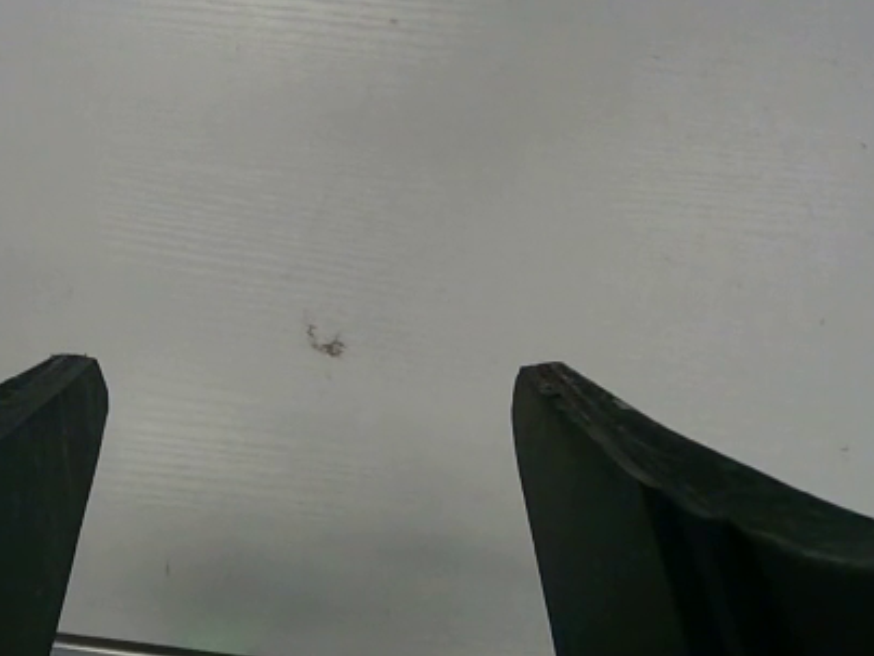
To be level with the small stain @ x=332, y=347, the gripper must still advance 11 centimeters.
